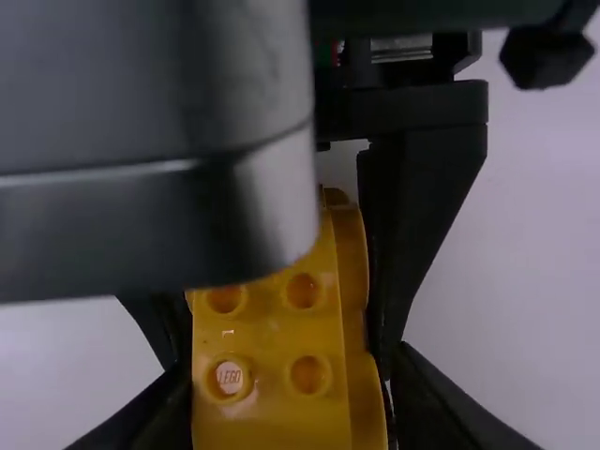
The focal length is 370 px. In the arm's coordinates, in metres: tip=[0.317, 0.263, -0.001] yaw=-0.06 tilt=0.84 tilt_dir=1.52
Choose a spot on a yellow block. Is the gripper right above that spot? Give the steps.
Yellow block: at (267, 328)
Going straight down, the gripper lands at: (303, 364)
Error right in the picture ≈ -0.007 m
Error up in the picture ≈ 0.008 m
Picture right, in the arm's axes = (cos(yaw), sin(yaw)) = (cos(-0.06), sin(-0.06)) = (0.998, -0.060)
Picture up, in the arm's axes = (-sin(yaw), cos(yaw)) = (0.060, 0.998)
Move = error right · picture right + error up · picture up = -0.007 · (0.998, -0.060) + 0.008 · (0.060, 0.998) = (-0.007, 0.008) m
Target = tip + move = (0.317, 0.263) + (-0.007, 0.008) = (0.310, 0.271) m
Distance to move = √((-0.007)² + 0.008²) = 0.011 m
Lined up (within 0.02 m)? 0.011 < 0.02, so yes
